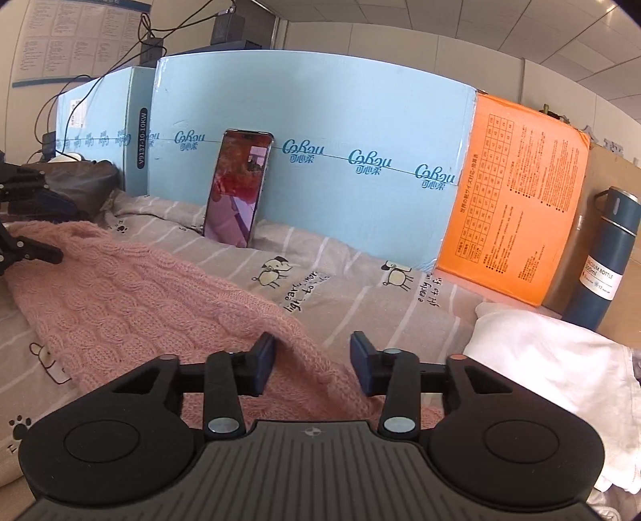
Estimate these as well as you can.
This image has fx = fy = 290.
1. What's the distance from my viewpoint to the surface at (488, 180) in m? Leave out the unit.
0.365
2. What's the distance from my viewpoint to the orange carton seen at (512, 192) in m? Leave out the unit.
0.350
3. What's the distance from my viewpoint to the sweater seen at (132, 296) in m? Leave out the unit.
0.180
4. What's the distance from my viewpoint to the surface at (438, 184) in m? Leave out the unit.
0.350
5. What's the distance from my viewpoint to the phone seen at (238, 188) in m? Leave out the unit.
0.371
